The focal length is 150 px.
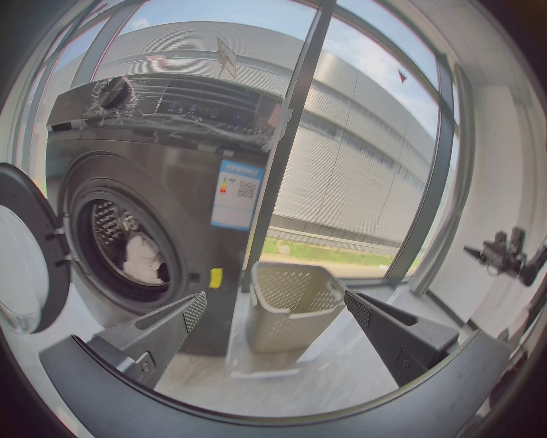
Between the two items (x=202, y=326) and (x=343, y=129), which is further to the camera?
(x=343, y=129)

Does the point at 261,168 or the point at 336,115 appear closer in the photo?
the point at 261,168

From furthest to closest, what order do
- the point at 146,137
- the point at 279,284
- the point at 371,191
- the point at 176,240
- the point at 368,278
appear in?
the point at 368,278
the point at 371,191
the point at 279,284
the point at 176,240
the point at 146,137

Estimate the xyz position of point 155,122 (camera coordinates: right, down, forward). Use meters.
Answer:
(-0.176, -0.141, 0.160)

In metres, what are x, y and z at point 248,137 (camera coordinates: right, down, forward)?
(-0.037, -0.116, 0.199)

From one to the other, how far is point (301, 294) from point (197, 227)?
681 millimetres

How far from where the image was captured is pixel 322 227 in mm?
930

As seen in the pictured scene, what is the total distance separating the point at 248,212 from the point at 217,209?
0.172 ft

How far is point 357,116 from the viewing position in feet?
2.375

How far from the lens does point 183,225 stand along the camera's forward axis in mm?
237

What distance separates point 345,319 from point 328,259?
0.432 meters

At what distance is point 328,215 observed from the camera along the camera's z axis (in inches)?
35.52

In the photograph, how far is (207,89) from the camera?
0.169 metres

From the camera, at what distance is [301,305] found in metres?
0.739

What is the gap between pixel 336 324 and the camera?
2.425 feet

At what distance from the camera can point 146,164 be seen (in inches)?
7.30

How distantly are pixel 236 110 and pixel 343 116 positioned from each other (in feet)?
2.709
